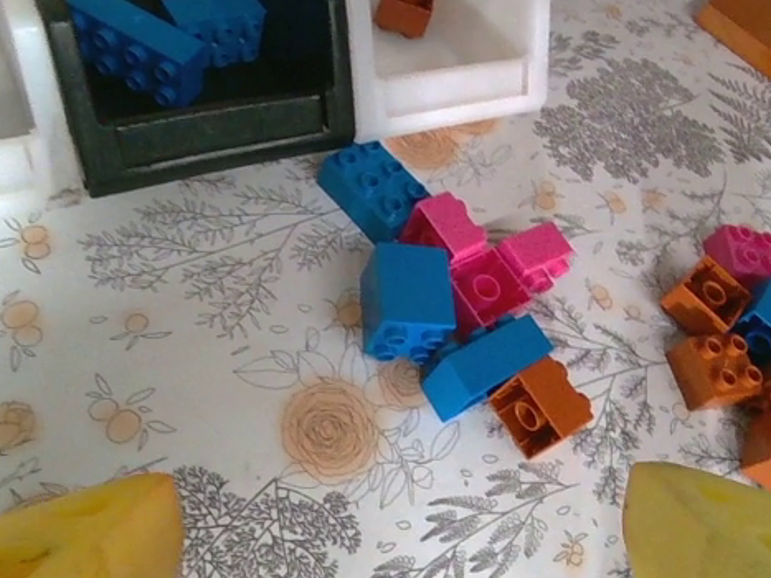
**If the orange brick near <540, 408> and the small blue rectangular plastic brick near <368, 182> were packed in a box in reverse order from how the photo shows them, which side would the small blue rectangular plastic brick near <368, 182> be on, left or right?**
right

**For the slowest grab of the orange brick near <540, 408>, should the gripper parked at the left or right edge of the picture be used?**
left

